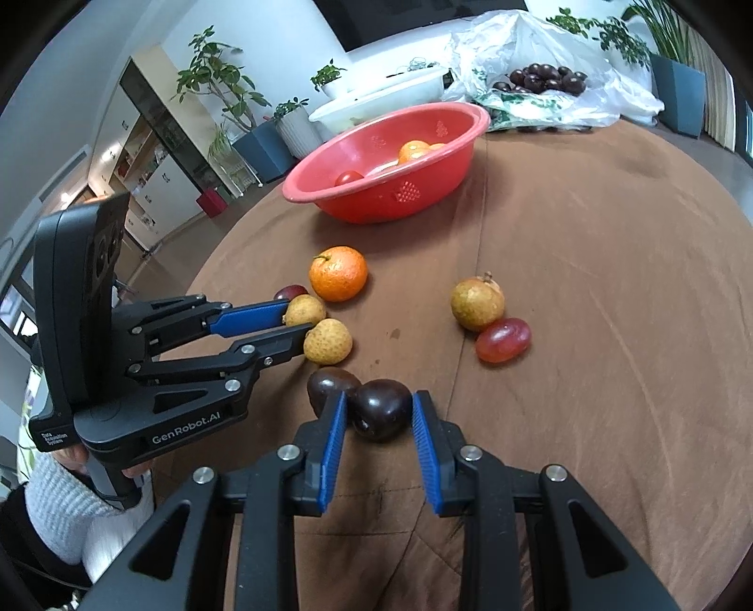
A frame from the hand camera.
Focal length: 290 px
<question>False or true: from the camera, it is false that the small yellow fruit seen at (x=328, y=342) is right of the red grape seen at (x=506, y=338)?</question>
<answer>true</answer>
<question>Is the small yellow fruit seen at (x=328, y=342)'s pixel column index in the image higher than the red grape seen at (x=506, y=338)'s?</question>
<answer>no</answer>
